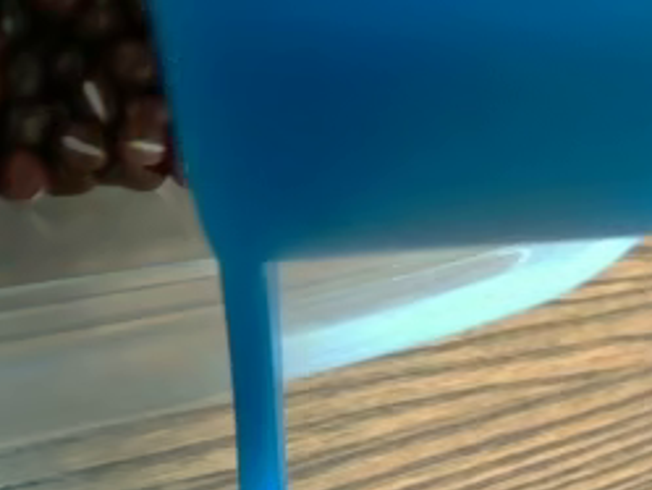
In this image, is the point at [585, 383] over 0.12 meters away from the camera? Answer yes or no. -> yes
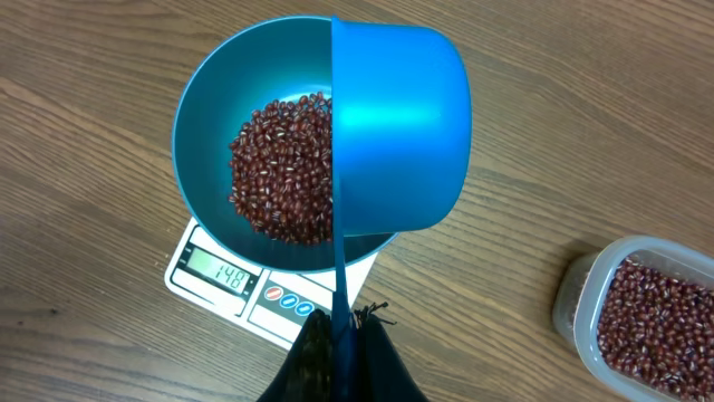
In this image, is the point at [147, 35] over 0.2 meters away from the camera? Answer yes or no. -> yes
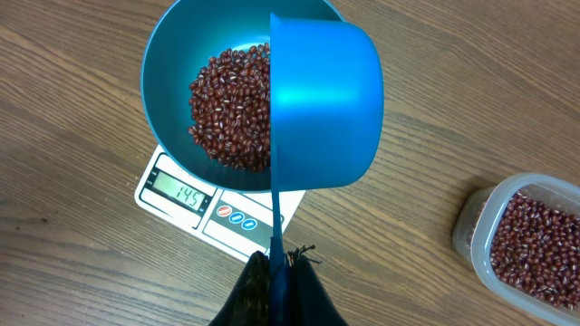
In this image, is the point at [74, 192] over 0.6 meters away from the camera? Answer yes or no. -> no
